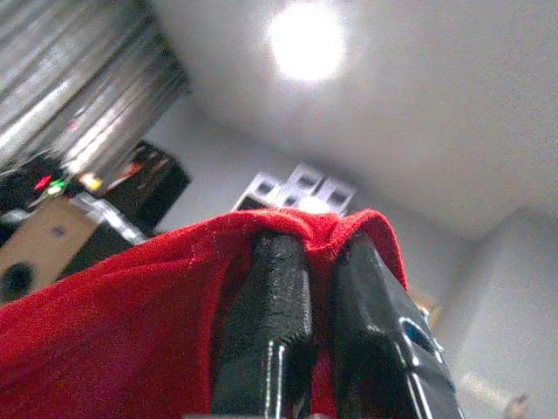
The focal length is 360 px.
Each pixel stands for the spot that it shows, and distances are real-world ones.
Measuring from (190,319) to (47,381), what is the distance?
0.154ft

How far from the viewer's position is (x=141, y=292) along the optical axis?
0.10 meters

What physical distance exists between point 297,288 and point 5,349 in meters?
0.09

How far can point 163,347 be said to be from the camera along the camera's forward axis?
0.10 metres

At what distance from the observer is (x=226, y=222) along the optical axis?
3.47 inches

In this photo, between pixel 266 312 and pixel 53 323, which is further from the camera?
pixel 53 323

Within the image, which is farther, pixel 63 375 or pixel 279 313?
pixel 63 375

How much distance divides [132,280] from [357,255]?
0.198 feet

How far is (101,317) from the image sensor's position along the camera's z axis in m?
0.10

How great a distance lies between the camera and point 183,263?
0.304ft

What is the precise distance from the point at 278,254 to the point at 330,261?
0.01 metres

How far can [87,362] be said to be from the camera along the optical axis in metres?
0.10

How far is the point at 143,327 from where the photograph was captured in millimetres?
97

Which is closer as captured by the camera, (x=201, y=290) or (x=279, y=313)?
(x=279, y=313)

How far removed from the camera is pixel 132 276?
0.09 meters

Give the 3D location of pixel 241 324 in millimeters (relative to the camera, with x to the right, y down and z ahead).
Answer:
(-7, 20, 61)

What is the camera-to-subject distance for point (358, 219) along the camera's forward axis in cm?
8.4

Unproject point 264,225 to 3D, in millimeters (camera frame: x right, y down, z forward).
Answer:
(-4, 4, 82)

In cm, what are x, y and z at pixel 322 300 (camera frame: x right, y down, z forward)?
(0.8, 1.9, 7.4)

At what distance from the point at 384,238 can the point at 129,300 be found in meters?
0.07

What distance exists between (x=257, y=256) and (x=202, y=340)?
34mm
